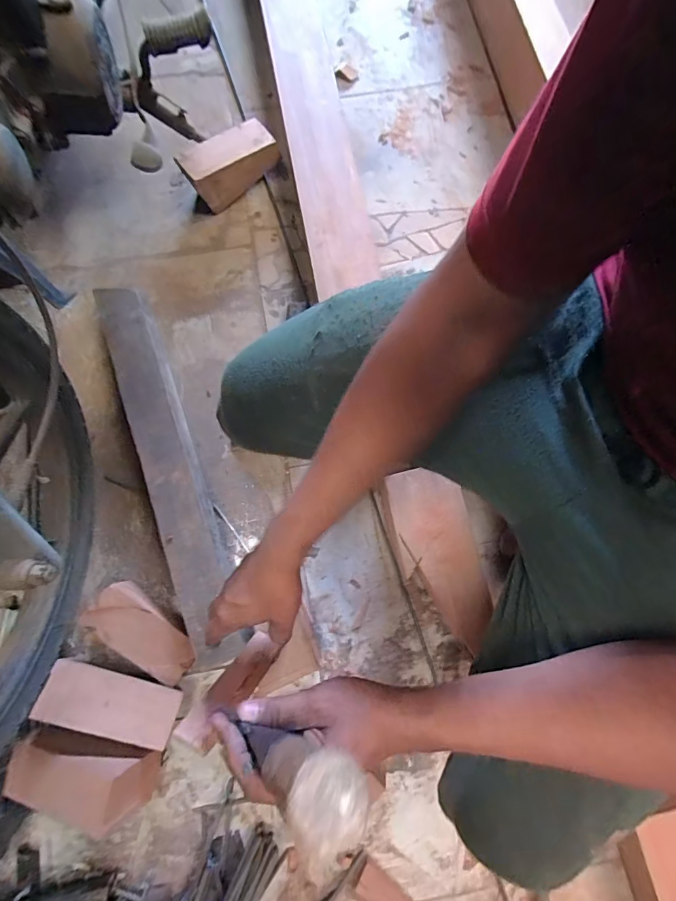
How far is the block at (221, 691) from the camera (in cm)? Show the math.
Opposite edges: (270, 638), (187, 744)
Physical span ≈ 15.2 cm
Span in pixels = √((270 − 187)² + (744 − 638)²) = 135 px
Focal length ≈ 410 px
Depth = focal length × physical span ÷ span in pixels = 410 × 15.2 ÷ 135 = 46.2 cm
